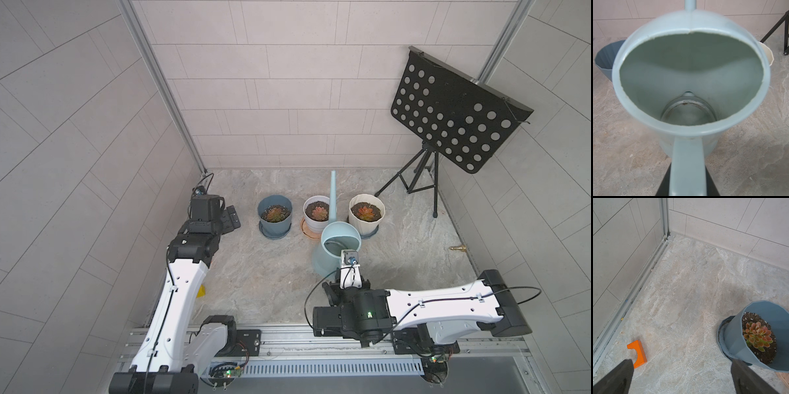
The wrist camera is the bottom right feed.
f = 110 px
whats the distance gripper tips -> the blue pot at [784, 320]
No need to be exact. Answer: Close to 0.30 meters.
